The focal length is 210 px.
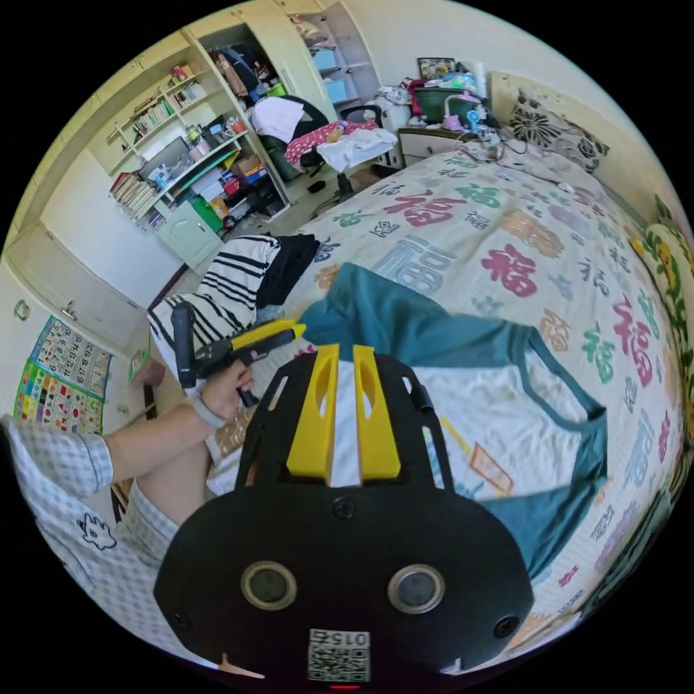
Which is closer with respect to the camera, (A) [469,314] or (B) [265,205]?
(A) [469,314]

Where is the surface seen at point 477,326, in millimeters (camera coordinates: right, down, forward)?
(231, -51, 330)

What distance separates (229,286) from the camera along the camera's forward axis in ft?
1.51

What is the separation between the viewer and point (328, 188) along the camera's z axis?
1.66 m

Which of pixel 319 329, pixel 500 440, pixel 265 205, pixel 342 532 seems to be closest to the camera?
pixel 342 532

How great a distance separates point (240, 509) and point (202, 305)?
52.3 centimetres

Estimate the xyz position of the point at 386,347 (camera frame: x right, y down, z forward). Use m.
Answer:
(0.065, -0.013, 0.368)

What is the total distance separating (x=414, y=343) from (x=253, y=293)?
0.37 m

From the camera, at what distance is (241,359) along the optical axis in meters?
0.27

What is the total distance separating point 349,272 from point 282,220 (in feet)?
5.56

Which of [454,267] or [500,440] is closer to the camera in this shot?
[500,440]

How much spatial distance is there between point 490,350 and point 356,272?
12.64 inches

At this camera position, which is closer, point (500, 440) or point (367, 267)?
point (500, 440)

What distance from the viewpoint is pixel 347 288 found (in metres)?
0.44

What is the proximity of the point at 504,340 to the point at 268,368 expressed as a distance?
18.86 inches

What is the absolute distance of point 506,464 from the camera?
0.776 ft

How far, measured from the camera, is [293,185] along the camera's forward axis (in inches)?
65.28

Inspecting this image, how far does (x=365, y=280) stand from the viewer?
425 mm

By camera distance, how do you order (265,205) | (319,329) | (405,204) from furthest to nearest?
(265,205), (405,204), (319,329)

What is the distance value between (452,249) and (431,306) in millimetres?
195

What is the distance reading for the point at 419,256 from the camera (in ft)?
1.44

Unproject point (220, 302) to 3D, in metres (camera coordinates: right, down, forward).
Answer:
(-0.320, -0.127, 0.439)

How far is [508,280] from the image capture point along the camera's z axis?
0.35 metres
